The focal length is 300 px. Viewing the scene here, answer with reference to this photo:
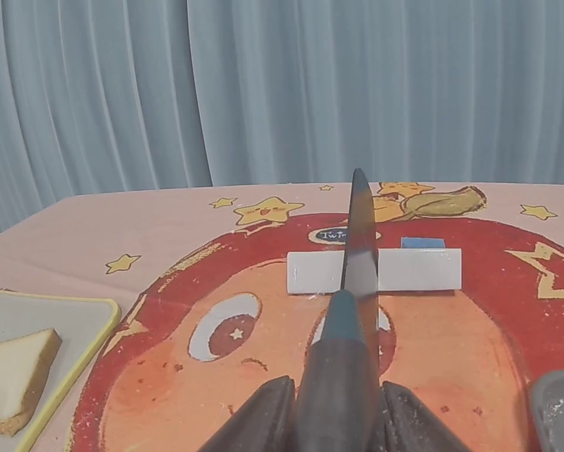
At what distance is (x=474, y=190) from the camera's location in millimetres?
331

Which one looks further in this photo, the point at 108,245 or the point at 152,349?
the point at 108,245

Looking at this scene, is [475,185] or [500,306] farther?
[475,185]

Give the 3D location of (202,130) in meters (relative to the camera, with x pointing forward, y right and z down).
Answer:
(0.947, -0.257, -0.299)

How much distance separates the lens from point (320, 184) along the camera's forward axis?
423 millimetres

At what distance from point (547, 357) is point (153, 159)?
1.221 metres

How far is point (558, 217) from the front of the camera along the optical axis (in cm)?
23.6

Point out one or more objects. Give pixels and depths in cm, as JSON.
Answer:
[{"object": "white strip", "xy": [310, 271], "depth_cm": 20.1}, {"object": "knife", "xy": [336, 410], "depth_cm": 6.4}]

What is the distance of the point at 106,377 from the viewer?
0.162 meters

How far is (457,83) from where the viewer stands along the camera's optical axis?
687mm

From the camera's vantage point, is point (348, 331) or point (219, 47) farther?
point (219, 47)

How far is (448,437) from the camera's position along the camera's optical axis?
0.056 m

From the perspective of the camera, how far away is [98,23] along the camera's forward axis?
37.77 inches

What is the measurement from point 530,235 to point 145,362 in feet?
1.044

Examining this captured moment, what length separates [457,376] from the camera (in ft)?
0.404

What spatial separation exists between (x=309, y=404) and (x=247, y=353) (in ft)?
0.348

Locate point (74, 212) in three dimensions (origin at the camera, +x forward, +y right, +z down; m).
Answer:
(0.500, -0.370, -0.024)

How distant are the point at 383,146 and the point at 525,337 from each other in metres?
0.790
